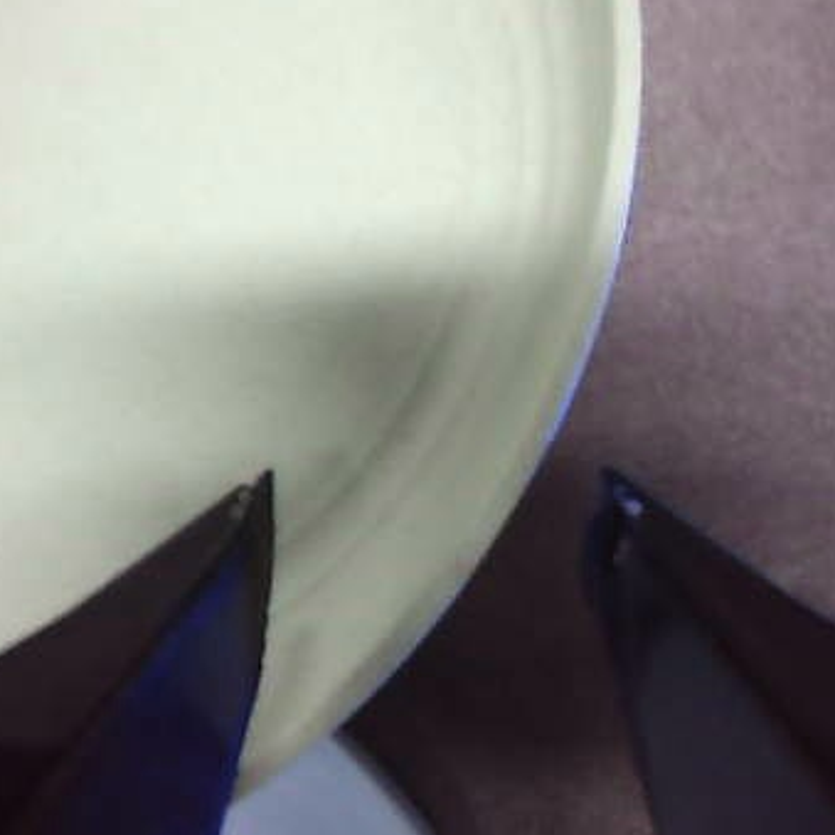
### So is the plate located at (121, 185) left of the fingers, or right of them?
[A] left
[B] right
A

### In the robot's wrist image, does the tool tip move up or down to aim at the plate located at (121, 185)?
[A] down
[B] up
B

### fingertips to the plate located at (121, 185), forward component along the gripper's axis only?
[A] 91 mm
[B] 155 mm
A

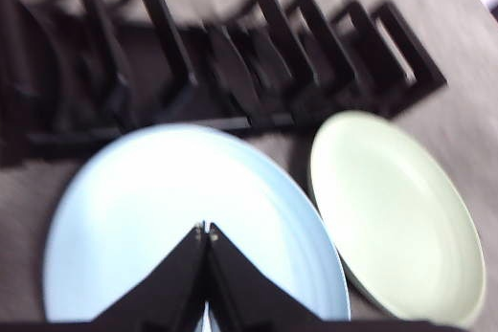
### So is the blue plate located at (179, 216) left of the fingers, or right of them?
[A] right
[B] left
B

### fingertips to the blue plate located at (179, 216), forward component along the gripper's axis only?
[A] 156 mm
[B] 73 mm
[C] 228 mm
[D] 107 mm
A

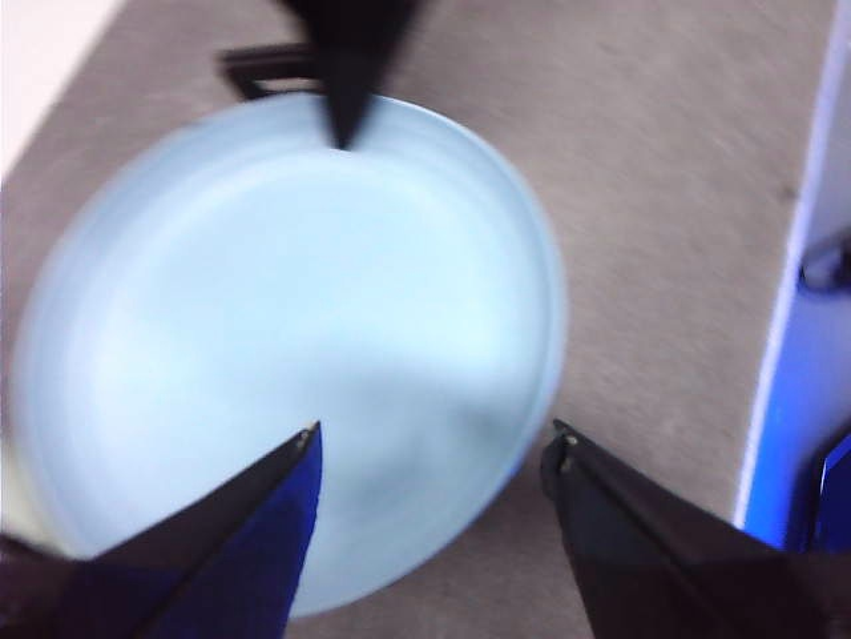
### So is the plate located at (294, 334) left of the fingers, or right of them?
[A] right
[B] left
B

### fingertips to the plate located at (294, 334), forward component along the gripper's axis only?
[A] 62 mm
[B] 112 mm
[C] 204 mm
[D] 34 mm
B

